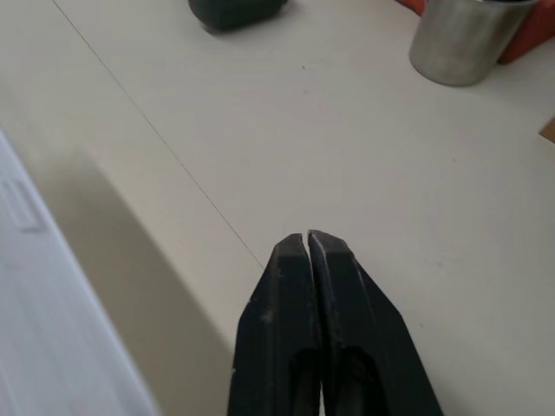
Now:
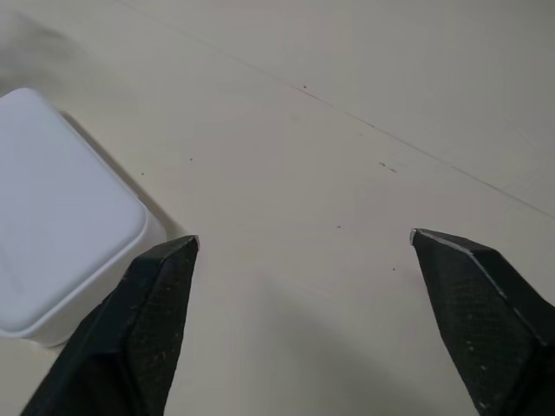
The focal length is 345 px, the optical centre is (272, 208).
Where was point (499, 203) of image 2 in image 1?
out of view
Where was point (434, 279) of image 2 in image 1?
on the gripper
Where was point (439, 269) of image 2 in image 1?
on the gripper
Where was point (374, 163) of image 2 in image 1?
out of view
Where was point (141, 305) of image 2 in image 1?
on the gripper
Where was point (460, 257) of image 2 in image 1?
on the gripper
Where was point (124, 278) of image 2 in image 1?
on the gripper
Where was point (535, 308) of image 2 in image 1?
on the gripper
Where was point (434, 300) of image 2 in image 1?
on the gripper
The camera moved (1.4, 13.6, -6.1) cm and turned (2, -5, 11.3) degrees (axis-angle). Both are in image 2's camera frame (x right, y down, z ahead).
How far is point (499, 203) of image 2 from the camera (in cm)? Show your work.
In image 1: out of view, so can't triangulate
Depth ~ 18.5 cm
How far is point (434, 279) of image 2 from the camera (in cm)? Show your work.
In image 1: it moves with the camera, so can't triangulate
Depth ~ 8.9 cm
